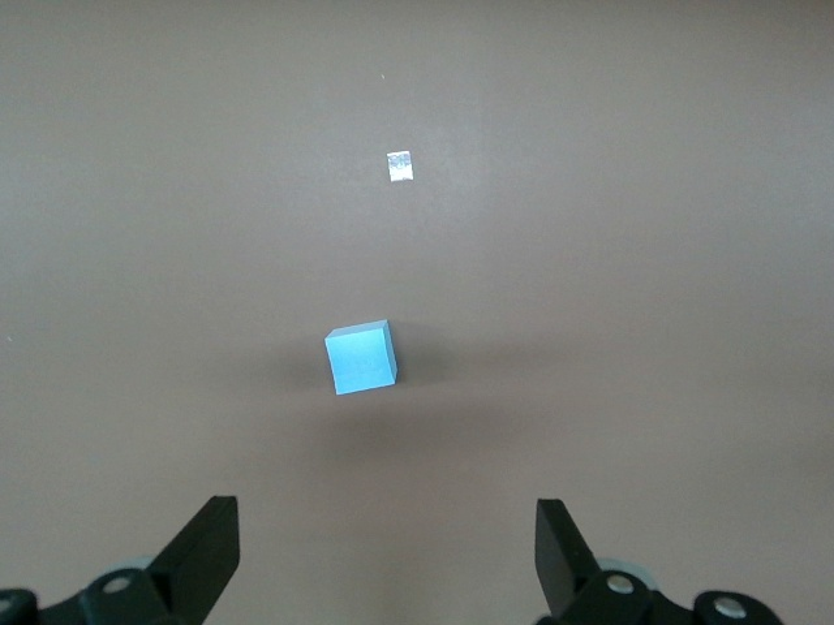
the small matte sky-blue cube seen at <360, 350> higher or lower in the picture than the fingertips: higher
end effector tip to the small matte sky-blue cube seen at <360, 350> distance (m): 0.35
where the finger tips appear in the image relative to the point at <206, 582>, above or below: above
